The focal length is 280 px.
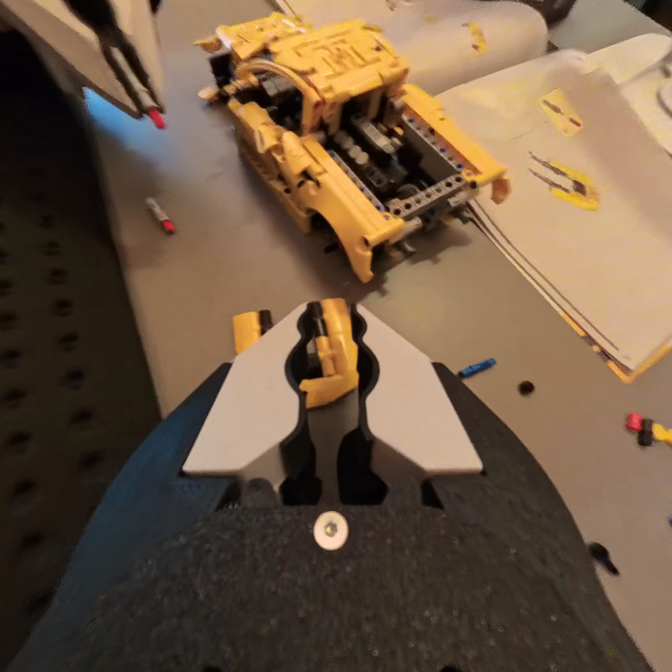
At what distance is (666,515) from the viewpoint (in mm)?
153

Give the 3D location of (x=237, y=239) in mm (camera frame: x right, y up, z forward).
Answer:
(-70, 68, 199)

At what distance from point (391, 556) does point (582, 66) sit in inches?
15.85

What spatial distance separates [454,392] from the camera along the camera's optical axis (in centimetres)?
8.3

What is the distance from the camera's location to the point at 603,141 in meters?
0.244

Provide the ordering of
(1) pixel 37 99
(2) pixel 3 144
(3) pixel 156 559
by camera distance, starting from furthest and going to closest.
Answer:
1. (1) pixel 37 99
2. (2) pixel 3 144
3. (3) pixel 156 559

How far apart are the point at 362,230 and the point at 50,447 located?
7.07 inches

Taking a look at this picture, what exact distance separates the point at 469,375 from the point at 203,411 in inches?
6.02

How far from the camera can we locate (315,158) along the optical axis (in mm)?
167

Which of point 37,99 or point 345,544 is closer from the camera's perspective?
point 345,544

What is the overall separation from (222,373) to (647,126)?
1.390ft

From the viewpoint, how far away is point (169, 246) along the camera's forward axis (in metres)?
0.194

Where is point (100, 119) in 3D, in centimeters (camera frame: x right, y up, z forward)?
(-19.3, 17.8, 23.1)

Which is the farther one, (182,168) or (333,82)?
(182,168)

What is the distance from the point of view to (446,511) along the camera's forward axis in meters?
0.056

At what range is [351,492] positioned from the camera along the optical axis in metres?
0.148

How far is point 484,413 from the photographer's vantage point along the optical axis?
3.01 inches
